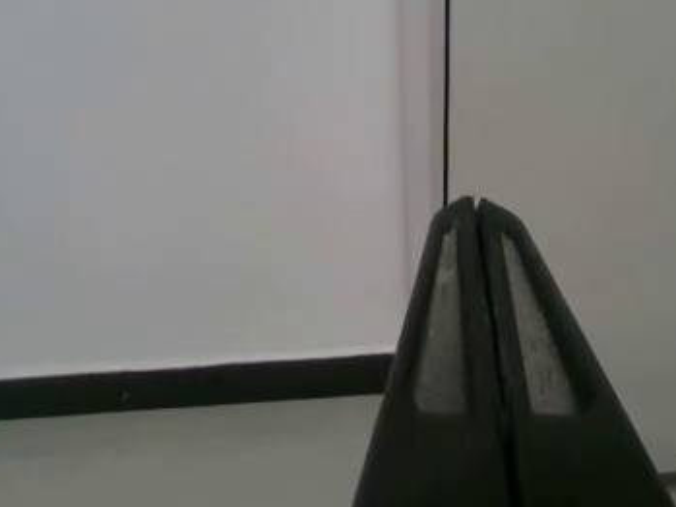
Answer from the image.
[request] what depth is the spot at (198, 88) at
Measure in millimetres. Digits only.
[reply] 598
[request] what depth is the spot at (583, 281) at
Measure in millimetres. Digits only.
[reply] 418
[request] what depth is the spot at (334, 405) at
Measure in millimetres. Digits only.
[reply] 766
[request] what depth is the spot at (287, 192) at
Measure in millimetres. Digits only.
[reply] 648
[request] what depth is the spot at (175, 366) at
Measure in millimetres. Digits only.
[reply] 761
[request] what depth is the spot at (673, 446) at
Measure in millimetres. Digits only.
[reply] 521
